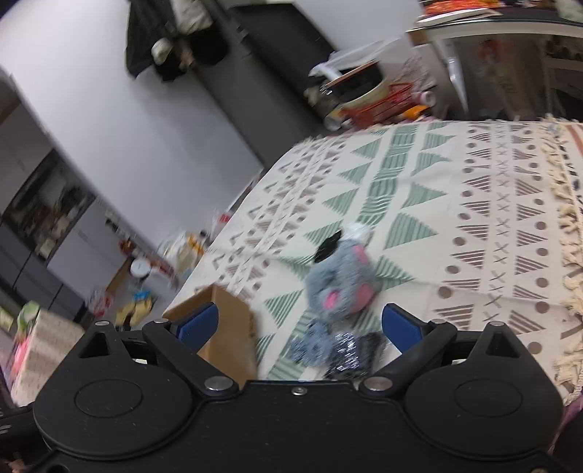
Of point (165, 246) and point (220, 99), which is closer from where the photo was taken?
point (165, 246)

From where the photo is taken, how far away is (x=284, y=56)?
2.212ft

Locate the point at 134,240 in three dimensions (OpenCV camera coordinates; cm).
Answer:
(-105.6, 0.7, 152.1)

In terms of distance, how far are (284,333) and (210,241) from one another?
1252 mm

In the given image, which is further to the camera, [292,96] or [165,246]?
[165,246]

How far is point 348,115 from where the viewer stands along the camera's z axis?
0.66 m

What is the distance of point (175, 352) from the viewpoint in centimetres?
6.8

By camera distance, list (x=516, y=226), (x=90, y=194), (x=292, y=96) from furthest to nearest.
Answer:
(x=90, y=194) → (x=292, y=96) → (x=516, y=226)

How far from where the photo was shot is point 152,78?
3.868 feet

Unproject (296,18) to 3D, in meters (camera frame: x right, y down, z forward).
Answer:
(-0.010, -0.842, 0.783)

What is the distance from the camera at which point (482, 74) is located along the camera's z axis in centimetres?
57.4

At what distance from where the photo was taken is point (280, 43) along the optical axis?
692mm

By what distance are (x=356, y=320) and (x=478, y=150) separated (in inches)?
14.17

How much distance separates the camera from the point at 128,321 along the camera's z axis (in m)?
1.54

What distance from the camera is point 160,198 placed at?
1353 mm

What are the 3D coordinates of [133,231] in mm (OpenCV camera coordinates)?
(-918, -44, 1310)

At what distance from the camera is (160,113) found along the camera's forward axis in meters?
1.27

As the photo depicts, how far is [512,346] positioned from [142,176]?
61.10 inches

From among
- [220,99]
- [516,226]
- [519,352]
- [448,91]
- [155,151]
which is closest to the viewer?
[519,352]

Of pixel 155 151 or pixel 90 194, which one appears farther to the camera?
pixel 90 194

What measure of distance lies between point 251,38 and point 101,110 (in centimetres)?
94.5

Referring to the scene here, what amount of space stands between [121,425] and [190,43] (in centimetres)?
150.4

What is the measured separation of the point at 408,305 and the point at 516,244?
16.4cm
